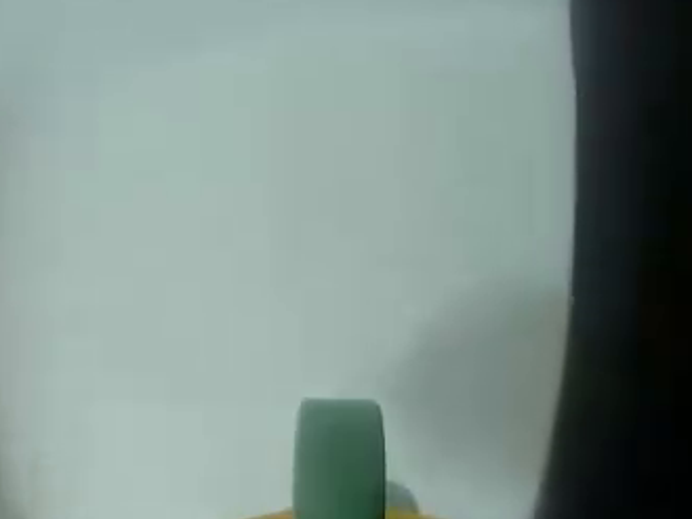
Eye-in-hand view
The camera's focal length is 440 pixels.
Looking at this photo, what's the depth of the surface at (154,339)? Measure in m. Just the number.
0.715
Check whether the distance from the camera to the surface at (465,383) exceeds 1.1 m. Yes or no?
no
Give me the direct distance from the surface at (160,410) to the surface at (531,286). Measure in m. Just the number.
0.653
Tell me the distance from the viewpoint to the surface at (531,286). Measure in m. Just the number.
0.513
